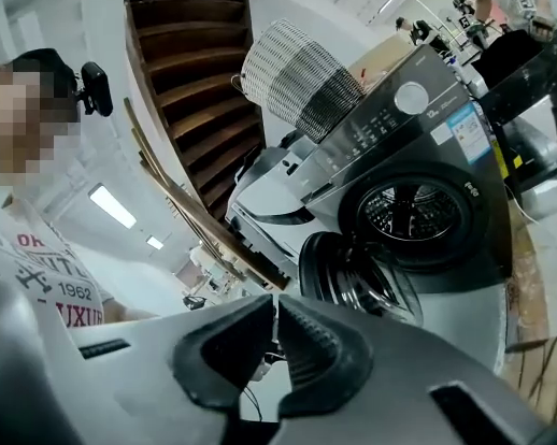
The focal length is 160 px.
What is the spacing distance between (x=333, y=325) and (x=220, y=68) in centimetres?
195.9

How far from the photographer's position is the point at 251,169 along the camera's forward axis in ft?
3.001

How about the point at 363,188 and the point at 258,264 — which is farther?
the point at 258,264

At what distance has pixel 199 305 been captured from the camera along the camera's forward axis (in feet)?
9.662

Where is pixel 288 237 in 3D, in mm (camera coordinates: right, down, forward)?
(62, 90, 987)

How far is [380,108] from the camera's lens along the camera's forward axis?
0.828 feet

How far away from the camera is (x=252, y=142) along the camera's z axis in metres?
1.961

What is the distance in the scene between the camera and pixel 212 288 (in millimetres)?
3740

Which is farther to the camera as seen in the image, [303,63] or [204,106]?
[204,106]

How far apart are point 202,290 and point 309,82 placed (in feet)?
14.225

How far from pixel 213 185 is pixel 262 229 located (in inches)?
43.82

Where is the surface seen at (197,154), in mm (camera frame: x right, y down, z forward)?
(-767, -635, 1355)

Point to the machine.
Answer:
(419, 213)

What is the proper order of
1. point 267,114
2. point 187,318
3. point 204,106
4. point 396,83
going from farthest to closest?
point 267,114, point 204,106, point 396,83, point 187,318

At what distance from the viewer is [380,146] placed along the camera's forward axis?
1.011ft

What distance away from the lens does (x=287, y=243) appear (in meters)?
1.024

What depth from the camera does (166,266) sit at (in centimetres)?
355.0

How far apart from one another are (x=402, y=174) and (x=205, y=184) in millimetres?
1662
